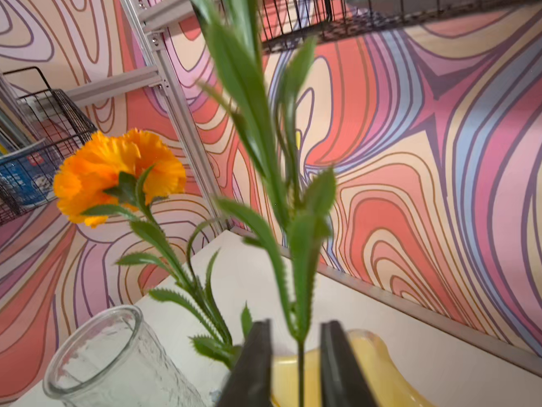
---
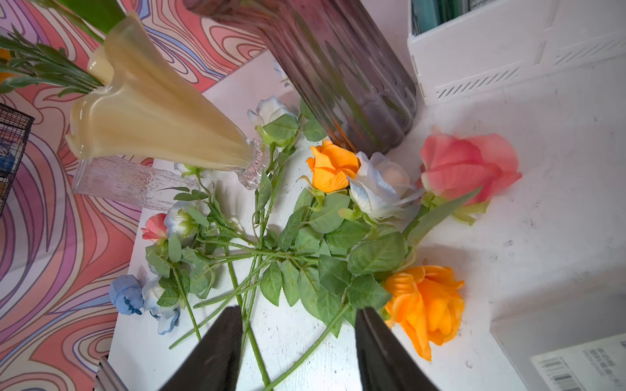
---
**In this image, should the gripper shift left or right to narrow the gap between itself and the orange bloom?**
right

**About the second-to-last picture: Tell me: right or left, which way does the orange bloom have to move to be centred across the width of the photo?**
right

